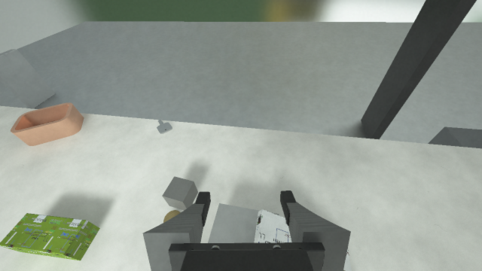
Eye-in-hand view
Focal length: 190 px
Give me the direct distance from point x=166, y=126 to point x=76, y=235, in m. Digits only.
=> 0.233
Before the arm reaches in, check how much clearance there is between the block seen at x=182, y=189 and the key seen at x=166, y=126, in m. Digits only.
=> 0.142
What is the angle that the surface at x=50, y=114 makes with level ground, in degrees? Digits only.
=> 90
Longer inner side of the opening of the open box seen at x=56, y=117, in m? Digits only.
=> 0.087
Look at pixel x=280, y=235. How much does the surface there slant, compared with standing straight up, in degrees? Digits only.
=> 64
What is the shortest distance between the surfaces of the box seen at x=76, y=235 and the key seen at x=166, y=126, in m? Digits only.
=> 0.190
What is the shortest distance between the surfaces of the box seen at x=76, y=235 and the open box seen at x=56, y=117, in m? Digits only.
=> 0.197
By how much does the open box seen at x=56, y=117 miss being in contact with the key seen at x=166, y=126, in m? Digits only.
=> 0.171
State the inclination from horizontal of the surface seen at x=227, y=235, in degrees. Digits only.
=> 0
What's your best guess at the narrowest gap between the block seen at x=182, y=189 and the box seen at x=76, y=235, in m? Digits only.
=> 0.096
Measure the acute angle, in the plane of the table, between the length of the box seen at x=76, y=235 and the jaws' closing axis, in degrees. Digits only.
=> 7
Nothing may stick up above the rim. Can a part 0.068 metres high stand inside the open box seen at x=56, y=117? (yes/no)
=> No
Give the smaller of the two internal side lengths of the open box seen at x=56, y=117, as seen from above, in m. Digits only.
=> 0.059
